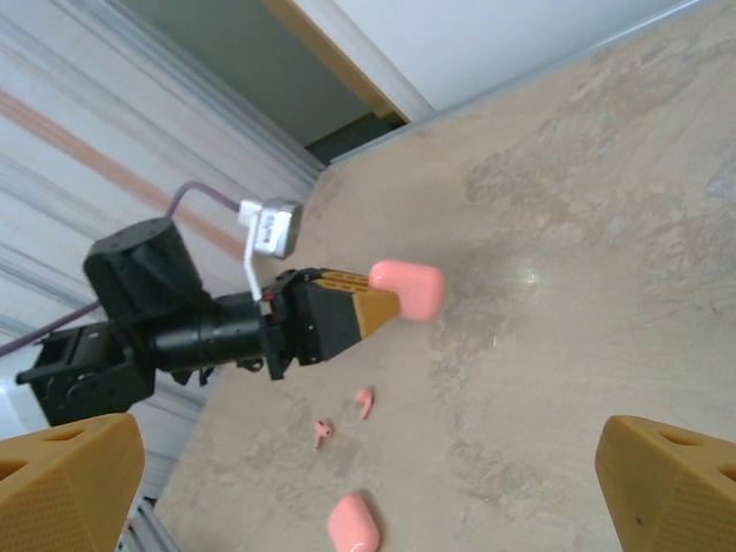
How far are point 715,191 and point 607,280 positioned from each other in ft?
0.321

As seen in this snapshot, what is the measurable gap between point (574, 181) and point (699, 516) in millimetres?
425

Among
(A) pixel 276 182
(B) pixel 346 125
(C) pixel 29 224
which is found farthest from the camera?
(B) pixel 346 125

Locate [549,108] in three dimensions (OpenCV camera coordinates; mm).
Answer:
(216, -193, 528)

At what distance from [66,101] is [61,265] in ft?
0.902

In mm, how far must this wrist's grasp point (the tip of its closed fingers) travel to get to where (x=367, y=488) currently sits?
380

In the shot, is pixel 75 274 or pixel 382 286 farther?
pixel 75 274

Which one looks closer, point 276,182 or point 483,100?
point 483,100

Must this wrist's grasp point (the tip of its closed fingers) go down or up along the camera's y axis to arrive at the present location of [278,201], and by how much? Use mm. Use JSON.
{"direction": "up", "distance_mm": 88}

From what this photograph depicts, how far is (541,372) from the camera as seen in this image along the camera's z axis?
363 millimetres

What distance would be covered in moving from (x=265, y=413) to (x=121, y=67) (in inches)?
26.01

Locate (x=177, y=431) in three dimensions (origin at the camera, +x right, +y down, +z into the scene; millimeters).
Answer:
(-345, 292, 829)

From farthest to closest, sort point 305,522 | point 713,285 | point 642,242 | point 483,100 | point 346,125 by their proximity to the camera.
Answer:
point 346,125, point 483,100, point 305,522, point 642,242, point 713,285

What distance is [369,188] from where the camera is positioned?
767 millimetres

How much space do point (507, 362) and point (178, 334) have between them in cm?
27.2

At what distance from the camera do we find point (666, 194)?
0.362 metres

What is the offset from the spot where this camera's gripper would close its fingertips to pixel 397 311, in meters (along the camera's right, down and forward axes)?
(0.024, -0.005, 0.256)

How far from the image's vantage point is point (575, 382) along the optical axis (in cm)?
33.8

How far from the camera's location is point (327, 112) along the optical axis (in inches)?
127.29

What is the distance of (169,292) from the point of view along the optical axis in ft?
1.104

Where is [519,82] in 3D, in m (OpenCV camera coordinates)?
(0.205, -0.255, 0.601)

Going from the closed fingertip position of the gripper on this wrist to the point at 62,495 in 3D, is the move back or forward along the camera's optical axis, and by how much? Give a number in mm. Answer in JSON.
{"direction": "back", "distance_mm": 21}

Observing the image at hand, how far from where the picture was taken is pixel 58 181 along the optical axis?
29.27 inches

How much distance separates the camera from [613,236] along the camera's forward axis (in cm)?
37.8

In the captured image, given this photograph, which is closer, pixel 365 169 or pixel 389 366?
pixel 389 366

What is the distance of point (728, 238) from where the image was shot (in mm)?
311

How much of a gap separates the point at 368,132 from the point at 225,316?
3.016 metres
